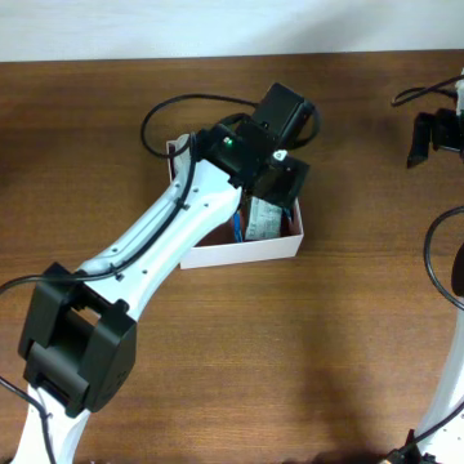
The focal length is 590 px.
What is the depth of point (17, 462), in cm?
63.8
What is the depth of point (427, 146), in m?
0.809
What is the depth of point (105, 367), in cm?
48.6
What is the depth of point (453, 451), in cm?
67.1
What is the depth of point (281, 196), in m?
0.761
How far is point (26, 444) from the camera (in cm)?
61.1
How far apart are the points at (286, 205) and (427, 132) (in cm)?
22.6
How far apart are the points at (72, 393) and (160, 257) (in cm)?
14.4
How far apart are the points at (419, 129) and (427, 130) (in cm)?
1.1
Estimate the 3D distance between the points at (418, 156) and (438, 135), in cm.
3.7
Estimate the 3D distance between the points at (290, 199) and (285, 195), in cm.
2.2
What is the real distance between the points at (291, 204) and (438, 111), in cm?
24.2
